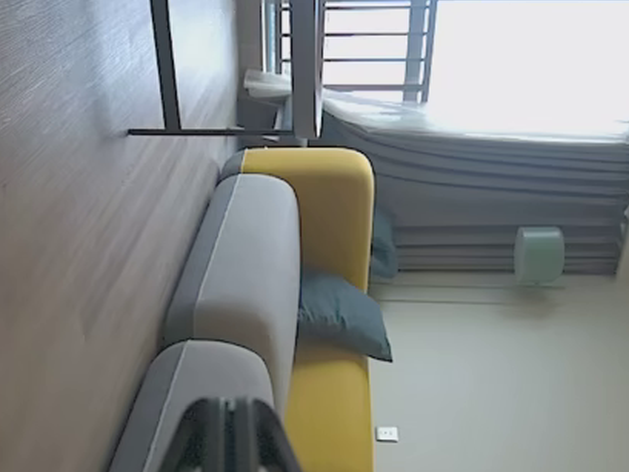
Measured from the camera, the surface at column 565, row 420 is 279 centimetres away.
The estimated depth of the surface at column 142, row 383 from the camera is 183 centimetres.
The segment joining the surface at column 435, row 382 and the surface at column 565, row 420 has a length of 50 centimetres.
